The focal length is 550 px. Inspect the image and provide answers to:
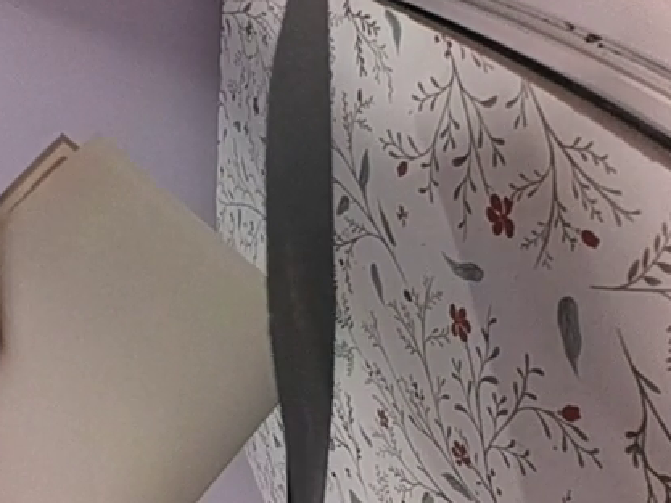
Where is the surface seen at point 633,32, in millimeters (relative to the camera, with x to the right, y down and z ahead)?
(95, -70, 148)

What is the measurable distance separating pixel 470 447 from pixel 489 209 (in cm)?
12.3

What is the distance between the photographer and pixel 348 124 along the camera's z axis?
33.9 cm

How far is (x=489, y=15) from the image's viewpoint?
20.7cm

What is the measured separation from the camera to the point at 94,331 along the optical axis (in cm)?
12.7

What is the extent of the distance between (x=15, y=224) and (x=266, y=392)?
0.08 meters

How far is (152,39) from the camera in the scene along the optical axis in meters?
0.61

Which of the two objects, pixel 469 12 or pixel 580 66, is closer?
pixel 580 66

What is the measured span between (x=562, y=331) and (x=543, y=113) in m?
0.08

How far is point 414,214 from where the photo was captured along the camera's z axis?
286 millimetres

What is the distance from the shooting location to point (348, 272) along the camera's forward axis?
0.37 meters

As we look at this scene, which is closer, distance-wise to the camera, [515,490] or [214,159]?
[515,490]

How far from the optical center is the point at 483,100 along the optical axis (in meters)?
0.22

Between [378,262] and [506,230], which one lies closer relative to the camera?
[506,230]

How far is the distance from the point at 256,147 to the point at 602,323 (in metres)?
0.41

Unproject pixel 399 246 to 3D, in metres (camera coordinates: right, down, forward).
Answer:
(0.036, -0.003, 0.305)

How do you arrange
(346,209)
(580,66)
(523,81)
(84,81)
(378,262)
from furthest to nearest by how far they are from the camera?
1. (84,81)
2. (346,209)
3. (378,262)
4. (523,81)
5. (580,66)

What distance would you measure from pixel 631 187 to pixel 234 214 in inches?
20.95

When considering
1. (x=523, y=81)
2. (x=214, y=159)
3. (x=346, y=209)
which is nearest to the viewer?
(x=523, y=81)

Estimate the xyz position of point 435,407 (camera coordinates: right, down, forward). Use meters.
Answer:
(0.056, 0.086, 0.292)

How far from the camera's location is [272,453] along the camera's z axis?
0.65 metres

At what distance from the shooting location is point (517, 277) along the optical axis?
0.22 metres

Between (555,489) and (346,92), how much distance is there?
25.2cm
